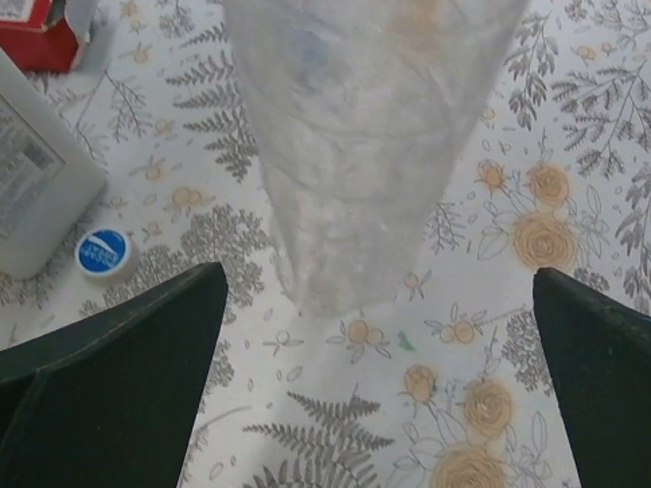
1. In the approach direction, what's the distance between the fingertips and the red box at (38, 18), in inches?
Looks like 7.9 inches.
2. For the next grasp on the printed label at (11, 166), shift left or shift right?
Confirmed: left.
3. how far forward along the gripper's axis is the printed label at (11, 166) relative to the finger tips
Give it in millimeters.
85 millimeters in the pointing direction.
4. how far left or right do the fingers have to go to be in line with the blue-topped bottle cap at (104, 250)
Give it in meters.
Around 0.149 meters to the left.
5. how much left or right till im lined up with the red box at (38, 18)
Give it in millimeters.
Just about 202 millimeters to the left.
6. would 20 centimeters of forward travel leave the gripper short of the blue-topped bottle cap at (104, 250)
No.
